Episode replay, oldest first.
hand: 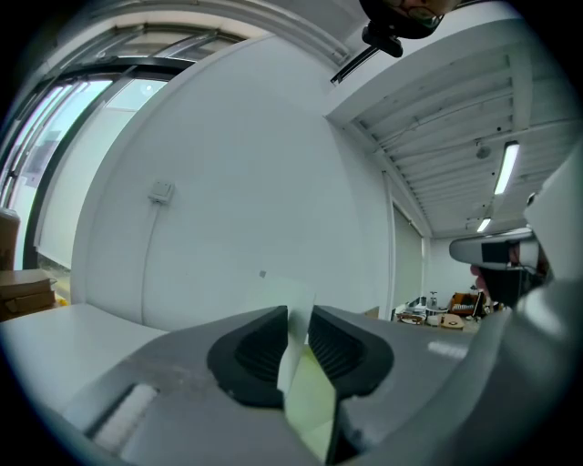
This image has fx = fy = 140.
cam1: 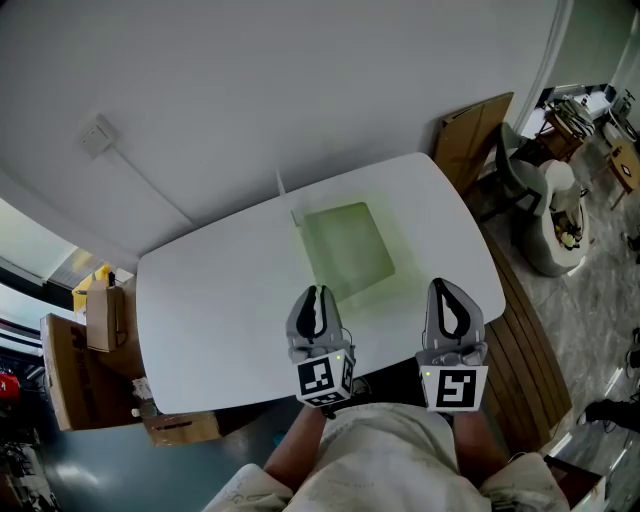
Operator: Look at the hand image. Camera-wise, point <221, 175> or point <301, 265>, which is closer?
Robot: Point <221, 175>.
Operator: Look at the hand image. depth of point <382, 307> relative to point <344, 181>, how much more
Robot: 176 millimeters.
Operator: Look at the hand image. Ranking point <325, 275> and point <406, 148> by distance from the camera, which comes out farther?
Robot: Point <406, 148>.
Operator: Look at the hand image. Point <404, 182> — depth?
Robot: 1794 millimeters.
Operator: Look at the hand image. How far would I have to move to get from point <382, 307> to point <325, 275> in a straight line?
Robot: 947 millimeters.
